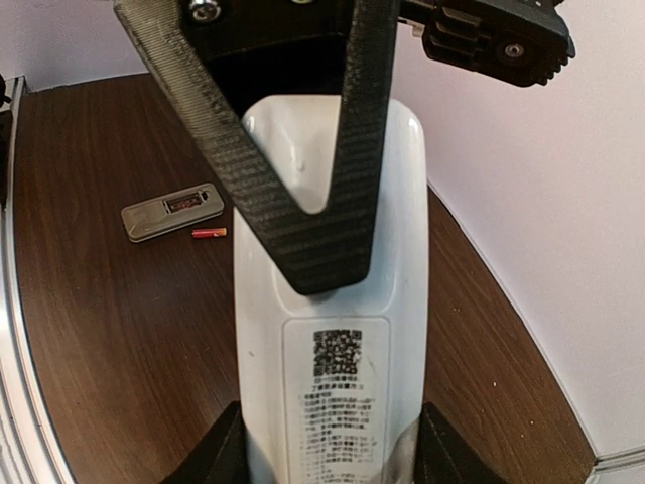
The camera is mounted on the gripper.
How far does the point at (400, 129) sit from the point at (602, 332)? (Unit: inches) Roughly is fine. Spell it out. Twenty-five inches.
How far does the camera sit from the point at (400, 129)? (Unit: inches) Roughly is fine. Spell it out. Three inches.
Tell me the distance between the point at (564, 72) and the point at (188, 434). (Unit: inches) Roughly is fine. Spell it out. Twenty-eight inches.
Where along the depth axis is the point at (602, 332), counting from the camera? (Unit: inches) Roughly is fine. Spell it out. Eighteen inches.
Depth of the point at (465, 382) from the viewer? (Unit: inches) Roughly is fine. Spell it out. Seventeen inches.
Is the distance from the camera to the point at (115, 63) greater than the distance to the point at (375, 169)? Yep.
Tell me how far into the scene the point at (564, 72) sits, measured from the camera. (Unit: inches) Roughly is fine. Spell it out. Seventeen inches.
